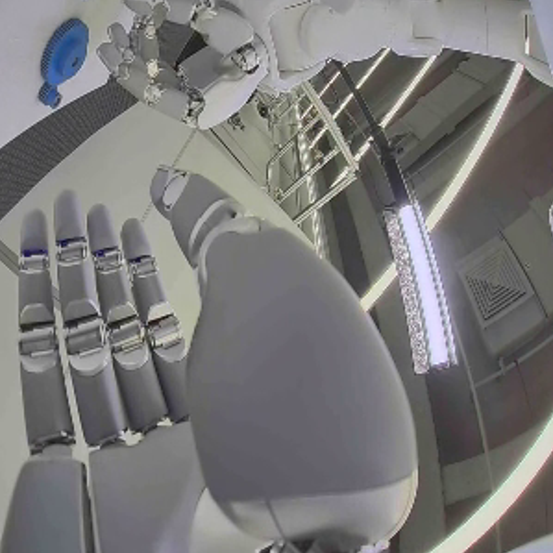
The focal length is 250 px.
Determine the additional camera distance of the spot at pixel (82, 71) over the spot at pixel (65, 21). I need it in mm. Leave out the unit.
81
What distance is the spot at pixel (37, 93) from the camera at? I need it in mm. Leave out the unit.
143
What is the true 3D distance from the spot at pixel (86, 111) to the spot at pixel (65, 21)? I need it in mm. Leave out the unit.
211
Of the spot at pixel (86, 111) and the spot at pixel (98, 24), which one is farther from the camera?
spot at pixel (86, 111)
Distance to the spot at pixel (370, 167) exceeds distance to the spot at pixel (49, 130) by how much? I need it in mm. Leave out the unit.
2304
